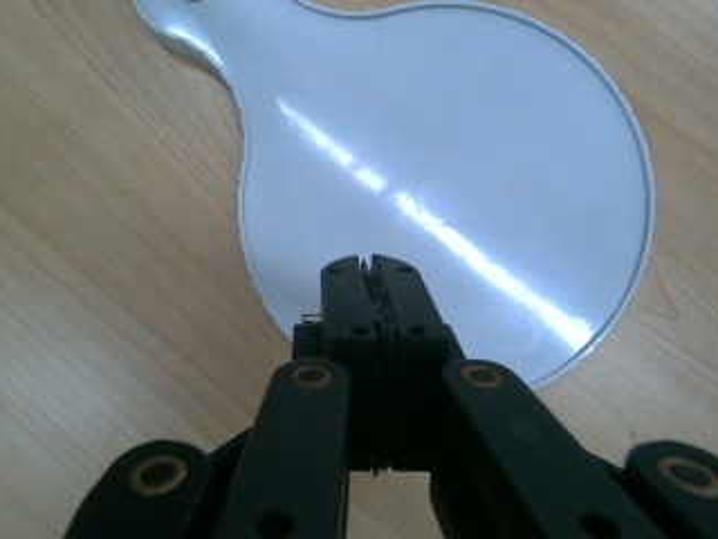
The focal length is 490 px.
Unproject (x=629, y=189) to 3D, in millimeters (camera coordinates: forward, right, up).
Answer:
(205, 109, 32)

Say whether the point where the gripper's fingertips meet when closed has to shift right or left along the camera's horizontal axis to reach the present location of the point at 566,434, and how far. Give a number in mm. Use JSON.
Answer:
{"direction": "right", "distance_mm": 24}

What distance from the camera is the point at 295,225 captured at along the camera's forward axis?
205 mm

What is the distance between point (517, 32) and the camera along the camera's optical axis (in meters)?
0.209

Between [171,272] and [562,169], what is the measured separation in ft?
0.570

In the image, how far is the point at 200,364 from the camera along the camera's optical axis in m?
0.215

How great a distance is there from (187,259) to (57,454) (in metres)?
0.109

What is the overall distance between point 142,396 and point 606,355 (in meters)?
0.205

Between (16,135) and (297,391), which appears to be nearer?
(297,391)

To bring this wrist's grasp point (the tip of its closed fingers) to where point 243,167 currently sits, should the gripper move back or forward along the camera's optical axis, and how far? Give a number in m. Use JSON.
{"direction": "forward", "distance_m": 0.090}

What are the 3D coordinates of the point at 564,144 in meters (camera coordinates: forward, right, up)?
(0.207, 0.084, 0.051)

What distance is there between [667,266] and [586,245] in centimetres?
4.1

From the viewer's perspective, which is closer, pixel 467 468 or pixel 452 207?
pixel 467 468

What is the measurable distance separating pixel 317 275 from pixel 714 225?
169 millimetres

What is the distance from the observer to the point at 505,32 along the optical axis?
0.688 ft

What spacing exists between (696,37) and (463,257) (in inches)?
5.50

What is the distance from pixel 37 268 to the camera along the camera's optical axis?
8.50 inches

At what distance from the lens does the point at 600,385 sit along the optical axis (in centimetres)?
21.4

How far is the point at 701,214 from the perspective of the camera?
0.710 ft

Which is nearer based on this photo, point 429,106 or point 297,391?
point 297,391

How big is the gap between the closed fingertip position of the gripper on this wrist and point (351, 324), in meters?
0.028

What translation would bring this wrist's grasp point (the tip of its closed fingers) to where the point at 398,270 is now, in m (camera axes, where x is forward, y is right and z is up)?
(0.004, 0.008, 0.006)

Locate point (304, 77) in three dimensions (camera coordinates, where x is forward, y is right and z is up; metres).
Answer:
(0.209, -0.024, 0.083)

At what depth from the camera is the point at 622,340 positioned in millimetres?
215

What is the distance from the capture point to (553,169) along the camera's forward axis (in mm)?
207
